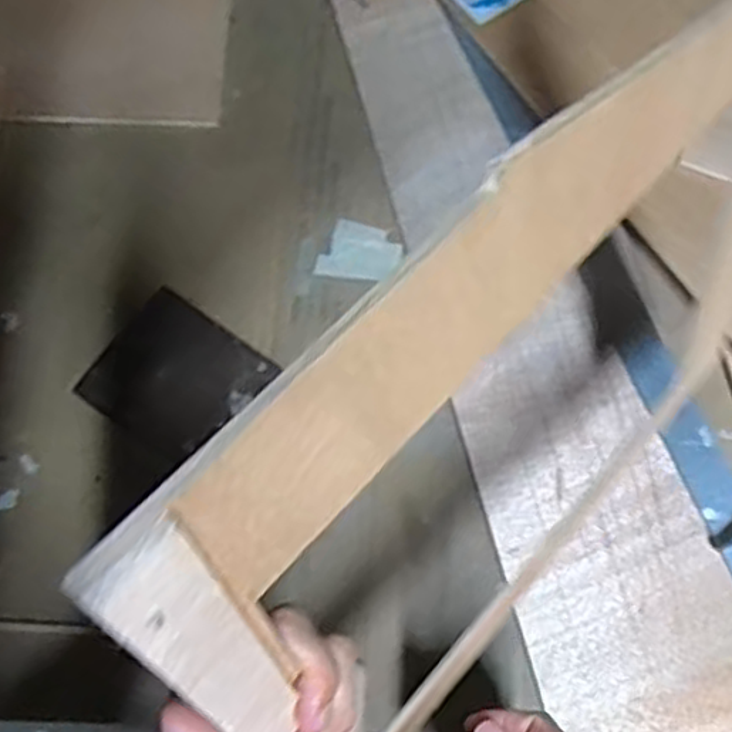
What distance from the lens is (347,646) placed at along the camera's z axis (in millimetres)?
345

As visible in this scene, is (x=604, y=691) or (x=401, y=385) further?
(x=604, y=691)

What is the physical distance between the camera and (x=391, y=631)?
26.18 inches

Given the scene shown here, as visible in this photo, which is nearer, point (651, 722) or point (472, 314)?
point (472, 314)

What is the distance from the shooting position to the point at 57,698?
702mm

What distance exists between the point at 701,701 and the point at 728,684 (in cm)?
2.4

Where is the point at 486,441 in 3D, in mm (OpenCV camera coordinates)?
(97, 61, 705)

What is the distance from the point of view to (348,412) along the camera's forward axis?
0.839 feet

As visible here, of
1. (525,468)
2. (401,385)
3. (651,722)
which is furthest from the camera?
(525,468)

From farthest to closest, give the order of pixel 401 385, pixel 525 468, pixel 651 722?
pixel 525 468 → pixel 651 722 → pixel 401 385

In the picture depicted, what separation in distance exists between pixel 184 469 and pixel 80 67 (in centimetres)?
76.4

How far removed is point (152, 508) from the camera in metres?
0.213

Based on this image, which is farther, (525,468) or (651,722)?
(525,468)

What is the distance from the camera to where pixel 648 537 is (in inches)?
25.86

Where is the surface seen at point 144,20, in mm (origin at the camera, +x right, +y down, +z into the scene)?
(-193, -305, 912)

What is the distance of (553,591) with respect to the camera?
0.651 m

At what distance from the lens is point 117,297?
2.731 ft

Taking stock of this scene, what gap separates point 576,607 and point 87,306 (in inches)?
19.09

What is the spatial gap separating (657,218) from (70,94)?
20.76 inches

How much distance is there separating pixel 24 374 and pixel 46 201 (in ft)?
0.500

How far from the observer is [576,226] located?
0.312 m

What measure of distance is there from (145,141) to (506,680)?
0.554m

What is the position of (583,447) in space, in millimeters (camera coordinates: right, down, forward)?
(172, 65, 692)
